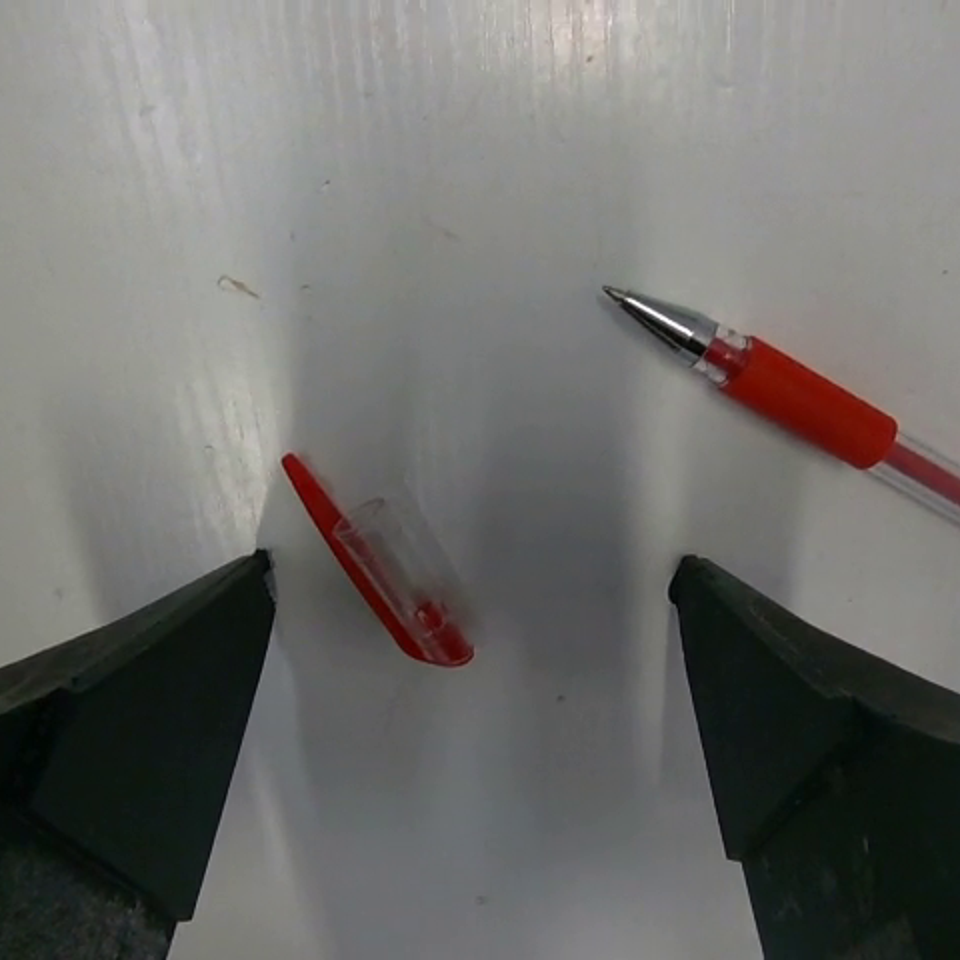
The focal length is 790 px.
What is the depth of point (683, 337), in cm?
12.6
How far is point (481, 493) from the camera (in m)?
0.142
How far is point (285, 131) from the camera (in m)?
0.120
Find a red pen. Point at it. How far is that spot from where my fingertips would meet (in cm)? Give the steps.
Where the fingertips would meet: pixel (470, 575), depth ≈ 14.9 cm
Red pen: pixel (749, 369), depth ≈ 12.6 cm
Ahead = object depth − fingertip depth = 12.6 − 14.9 = -2.3 cm
Right of the fingertips ≈ 4.6 cm
Down from the fingertips ≈ -3.6 cm
Distance = √(ahead² + right² + down²) = √((-2.3)² + 4.6² + (-3.6)²) = 6.3 cm
